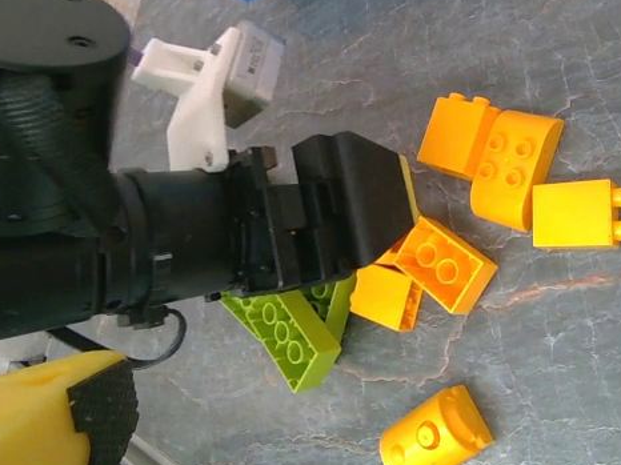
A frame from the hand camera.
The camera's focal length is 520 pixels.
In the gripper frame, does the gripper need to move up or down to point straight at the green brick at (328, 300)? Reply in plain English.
In the gripper frame, the vertical direction toward the green brick at (328, 300) is down.
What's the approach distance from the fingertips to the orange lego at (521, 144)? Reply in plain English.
The approach-axis offset between the TCP and the orange lego at (521, 144) is 19cm.
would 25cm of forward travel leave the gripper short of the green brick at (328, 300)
No
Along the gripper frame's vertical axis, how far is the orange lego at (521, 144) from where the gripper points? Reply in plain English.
For the arm to point straight at the orange lego at (521, 144), its up/down shift in the gripper's own frame is 3cm down.
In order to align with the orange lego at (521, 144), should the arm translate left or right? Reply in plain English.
Relative to the end effector, the orange lego at (521, 144) falls on the right.
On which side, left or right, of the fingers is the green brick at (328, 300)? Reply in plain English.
In the photo, the green brick at (328, 300) is found to the left of the gripper.
